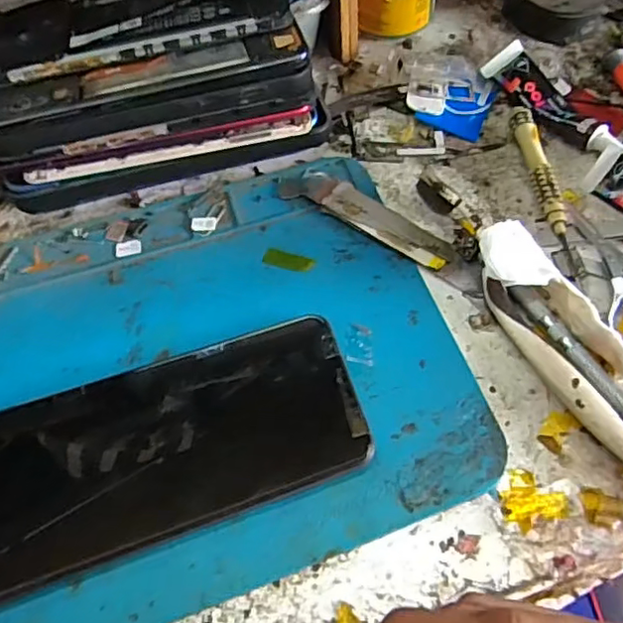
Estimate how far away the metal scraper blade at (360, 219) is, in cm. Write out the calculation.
Edge pixels: (284, 177), (455, 261)
Physical span ≈ 10.3 cm
Apparent span = √((455 − 284)² + (261 − 177)²) = 191 px
Focal length ≈ 580 px
Distance = focal length × physical span ÷ apparent span = 580 × 10.3 ÷ 191 = 31.3 cm
